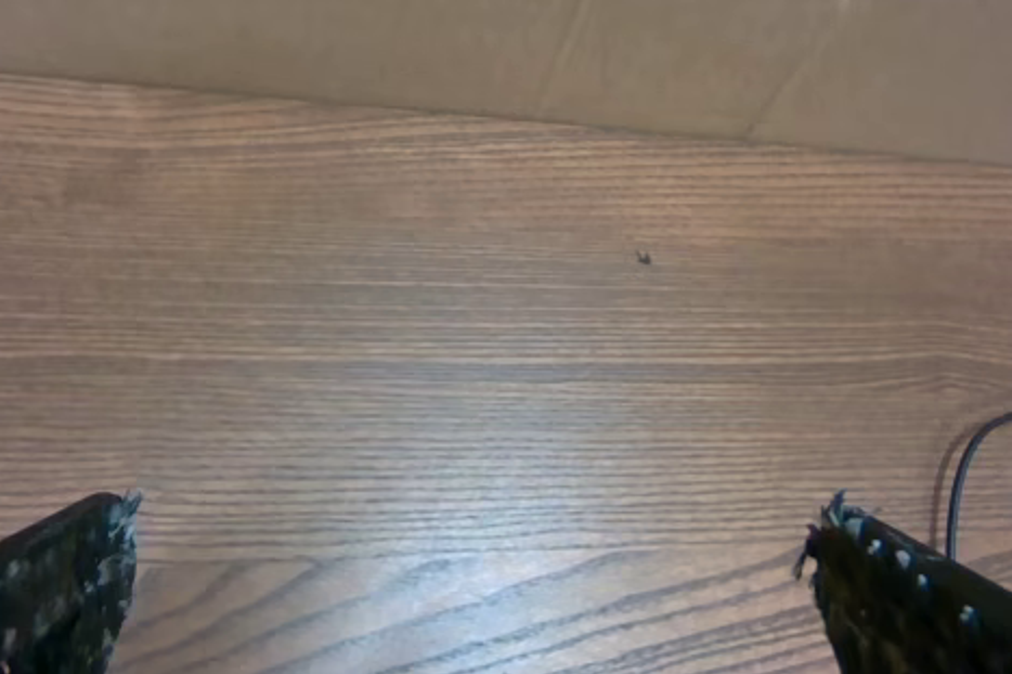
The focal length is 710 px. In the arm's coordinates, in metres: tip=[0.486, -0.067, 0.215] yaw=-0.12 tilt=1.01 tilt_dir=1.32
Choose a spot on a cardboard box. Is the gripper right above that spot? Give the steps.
Cardboard box: at (919, 27)
Where the gripper would land: (368, 652)
Error right in the image ~ 0.276 m
Error up in the image ~ 0.315 m
Image right, in the arm's axes = (cos(yaw), sin(yaw)) = (cos(-0.12), sin(-0.12)) = (0.993, -0.120)
Image up, in the arm's axes = (-sin(yaw), cos(yaw)) = (0.120, 0.993)
Move = error right * image right + error up * image up = 0.276 * (0.993, -0.120) + 0.315 * (0.120, 0.993) = (0.312, 0.280) m
Target = tip + move = (0.486, -0.067) + (0.312, 0.280) = (0.798, 0.213) m
Length of the move = sqrt(0.312**2 + 0.280**2) = 0.419 m
Lined up (within 0.02 m)? 0.419 >= 0.02, so no
